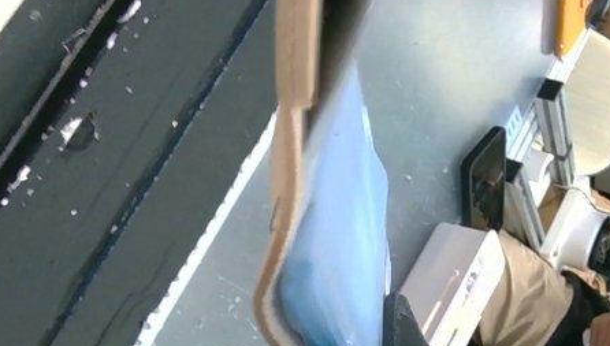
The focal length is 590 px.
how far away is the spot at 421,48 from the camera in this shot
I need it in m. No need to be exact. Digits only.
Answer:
0.50
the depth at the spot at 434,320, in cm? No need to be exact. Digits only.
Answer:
57
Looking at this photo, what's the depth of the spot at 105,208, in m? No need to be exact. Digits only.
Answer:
0.31
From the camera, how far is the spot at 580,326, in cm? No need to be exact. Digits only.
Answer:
93
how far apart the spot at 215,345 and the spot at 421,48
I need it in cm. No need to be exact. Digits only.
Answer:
29
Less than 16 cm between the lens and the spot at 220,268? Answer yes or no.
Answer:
no
